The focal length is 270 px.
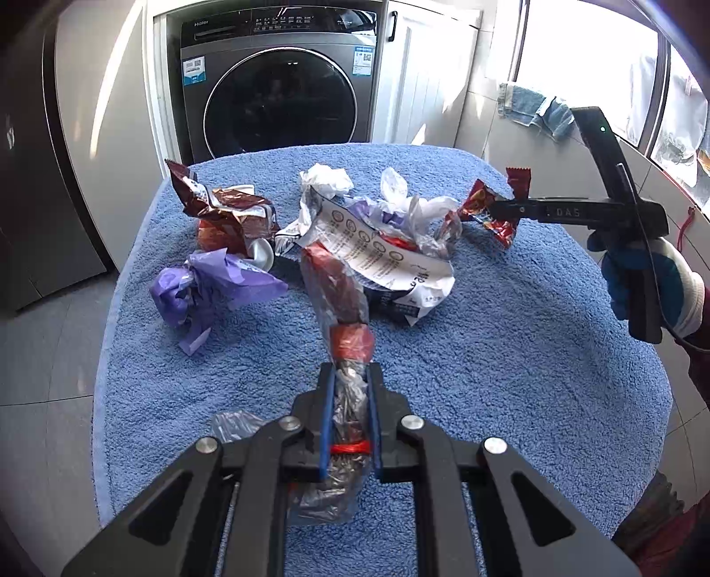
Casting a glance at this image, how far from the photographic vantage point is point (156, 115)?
48.9cm

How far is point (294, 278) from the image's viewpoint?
0.694 ft

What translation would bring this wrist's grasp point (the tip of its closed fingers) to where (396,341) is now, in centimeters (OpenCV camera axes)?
(3.1, -0.6, 5.1)

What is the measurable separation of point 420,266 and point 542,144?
841 mm

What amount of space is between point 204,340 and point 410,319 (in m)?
0.143

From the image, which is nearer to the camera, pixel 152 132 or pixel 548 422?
pixel 548 422

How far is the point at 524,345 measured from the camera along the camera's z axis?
185 mm

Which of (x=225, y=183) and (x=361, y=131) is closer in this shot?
(x=225, y=183)

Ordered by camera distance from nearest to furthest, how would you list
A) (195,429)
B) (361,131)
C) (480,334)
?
1. (195,429)
2. (480,334)
3. (361,131)

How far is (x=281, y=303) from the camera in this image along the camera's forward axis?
193mm

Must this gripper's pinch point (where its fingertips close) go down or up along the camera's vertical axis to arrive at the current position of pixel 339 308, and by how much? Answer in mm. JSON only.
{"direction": "up", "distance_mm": 31}

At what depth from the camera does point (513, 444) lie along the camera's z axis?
0.134 meters

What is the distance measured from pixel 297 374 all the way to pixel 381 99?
0.962m

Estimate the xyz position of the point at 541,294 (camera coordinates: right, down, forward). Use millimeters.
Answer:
(191, -5, 225)

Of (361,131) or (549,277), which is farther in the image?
(361,131)

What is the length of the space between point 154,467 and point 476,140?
1230mm

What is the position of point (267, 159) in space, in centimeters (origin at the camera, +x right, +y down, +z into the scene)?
(-12.9, -21.7, 36.9)

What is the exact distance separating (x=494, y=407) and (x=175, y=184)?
275mm

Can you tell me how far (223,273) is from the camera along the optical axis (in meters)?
0.147

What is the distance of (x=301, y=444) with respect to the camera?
0.071 metres

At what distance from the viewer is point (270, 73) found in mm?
548

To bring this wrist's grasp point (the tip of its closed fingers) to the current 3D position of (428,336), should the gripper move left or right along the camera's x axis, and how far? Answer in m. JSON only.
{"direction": "right", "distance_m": 0.055}

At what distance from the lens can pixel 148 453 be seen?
0.364 feet

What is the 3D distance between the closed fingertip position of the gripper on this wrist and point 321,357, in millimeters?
43

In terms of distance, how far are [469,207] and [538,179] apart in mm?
712

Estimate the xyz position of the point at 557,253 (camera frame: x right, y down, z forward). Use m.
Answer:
(0.270, -0.060, 0.278)

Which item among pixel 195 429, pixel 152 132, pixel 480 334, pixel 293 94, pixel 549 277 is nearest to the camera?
pixel 195 429
